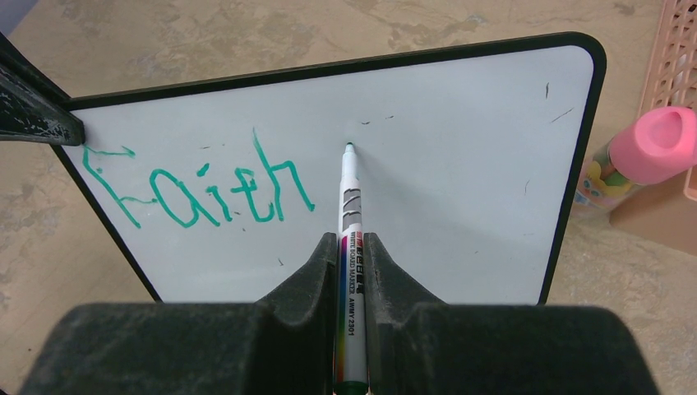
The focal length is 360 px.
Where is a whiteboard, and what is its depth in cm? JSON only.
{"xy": [204, 168], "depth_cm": 20.7}
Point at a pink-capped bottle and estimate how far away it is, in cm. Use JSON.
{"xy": [649, 152], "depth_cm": 21.6}
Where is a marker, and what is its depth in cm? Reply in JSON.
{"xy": [349, 351], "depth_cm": 9.4}
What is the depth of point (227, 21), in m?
0.438
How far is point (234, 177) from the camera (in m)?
0.210
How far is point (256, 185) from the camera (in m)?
0.213
